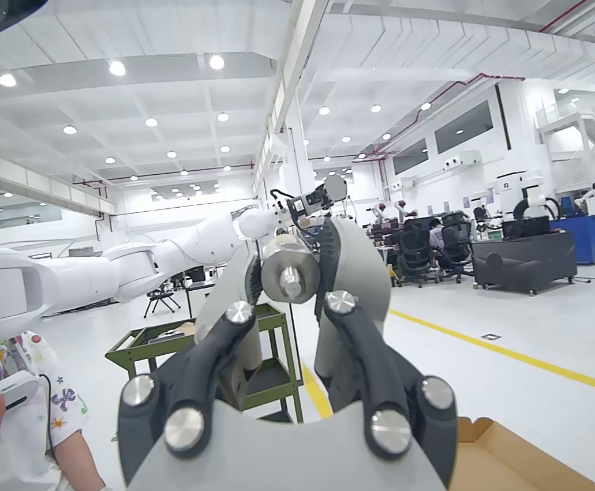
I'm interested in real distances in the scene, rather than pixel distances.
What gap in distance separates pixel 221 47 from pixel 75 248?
231.78 inches

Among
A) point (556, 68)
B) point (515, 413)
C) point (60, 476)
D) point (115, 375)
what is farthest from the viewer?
point (556, 68)

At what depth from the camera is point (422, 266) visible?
4283 mm

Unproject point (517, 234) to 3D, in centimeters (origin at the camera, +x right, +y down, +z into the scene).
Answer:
(248.3, -12.2, 299.6)

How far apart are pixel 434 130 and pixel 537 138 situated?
88.70 inches

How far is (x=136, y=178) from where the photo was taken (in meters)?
7.291

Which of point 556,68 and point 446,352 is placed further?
point 556,68

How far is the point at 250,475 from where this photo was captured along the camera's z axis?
5.1 centimetres

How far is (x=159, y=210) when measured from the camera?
706.2 cm

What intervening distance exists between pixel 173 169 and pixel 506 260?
7.547 meters

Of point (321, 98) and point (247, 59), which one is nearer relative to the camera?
point (247, 59)

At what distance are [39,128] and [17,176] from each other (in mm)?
1539

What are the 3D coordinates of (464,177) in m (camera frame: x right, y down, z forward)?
(3.742, -1.526, 6.049)

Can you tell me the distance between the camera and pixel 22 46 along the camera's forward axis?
323.3 cm

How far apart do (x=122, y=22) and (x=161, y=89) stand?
1.375 meters

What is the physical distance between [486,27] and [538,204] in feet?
10.215

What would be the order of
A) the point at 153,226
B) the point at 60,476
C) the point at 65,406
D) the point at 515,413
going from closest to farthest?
the point at 60,476, the point at 65,406, the point at 515,413, the point at 153,226

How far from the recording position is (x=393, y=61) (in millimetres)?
4273

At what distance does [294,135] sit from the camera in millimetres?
5067

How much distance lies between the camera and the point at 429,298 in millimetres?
3512

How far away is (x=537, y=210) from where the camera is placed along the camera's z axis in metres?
2.884

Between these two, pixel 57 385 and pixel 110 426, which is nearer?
pixel 57 385

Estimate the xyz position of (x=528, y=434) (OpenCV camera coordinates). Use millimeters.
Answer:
(1049, 863, 1166)
